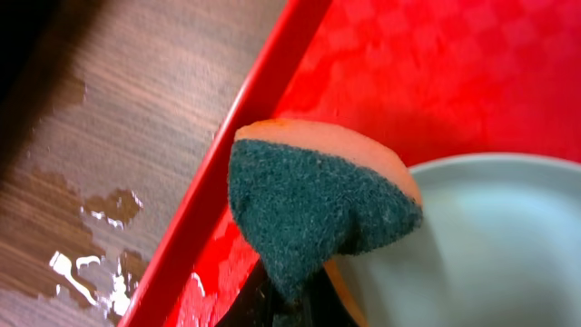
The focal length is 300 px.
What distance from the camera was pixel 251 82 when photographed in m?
0.129

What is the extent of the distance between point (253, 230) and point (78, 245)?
0.123 metres

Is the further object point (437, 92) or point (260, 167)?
point (437, 92)

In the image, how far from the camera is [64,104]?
15.7 centimetres

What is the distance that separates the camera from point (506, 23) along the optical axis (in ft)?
0.446

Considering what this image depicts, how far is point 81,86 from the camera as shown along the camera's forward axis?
158 mm

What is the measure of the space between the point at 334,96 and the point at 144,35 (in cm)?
10.8

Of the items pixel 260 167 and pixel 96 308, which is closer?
pixel 260 167

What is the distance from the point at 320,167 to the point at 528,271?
0.111 m

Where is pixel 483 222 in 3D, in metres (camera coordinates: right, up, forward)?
(0.082, -0.025, 0.125)

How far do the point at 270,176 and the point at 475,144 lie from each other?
0.342ft

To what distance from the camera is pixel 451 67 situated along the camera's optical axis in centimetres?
13.6

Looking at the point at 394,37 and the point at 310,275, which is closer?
the point at 310,275

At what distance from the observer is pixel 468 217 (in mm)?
126

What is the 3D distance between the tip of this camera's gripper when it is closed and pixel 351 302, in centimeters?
4.6

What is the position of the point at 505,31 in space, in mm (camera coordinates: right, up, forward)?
(100, 62, 136)

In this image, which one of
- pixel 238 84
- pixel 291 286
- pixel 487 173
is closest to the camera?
pixel 291 286

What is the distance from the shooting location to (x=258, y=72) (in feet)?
0.423

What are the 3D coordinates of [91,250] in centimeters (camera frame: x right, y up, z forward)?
(-9.9, -4.2, 14.4)

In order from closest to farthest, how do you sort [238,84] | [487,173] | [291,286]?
[291,286] < [487,173] < [238,84]

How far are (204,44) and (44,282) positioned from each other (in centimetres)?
14.4

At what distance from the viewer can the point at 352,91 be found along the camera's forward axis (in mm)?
139

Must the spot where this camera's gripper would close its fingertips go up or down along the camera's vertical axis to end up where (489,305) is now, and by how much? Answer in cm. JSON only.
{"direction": "down", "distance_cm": 2.4}

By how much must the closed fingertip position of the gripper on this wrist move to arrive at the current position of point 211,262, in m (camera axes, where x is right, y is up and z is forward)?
(-0.035, -0.011, 0.039)

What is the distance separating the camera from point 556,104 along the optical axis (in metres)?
0.129

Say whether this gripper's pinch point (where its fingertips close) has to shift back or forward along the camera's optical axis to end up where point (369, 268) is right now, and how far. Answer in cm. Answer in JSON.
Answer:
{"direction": "forward", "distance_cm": 3.1}

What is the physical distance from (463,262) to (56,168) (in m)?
0.201
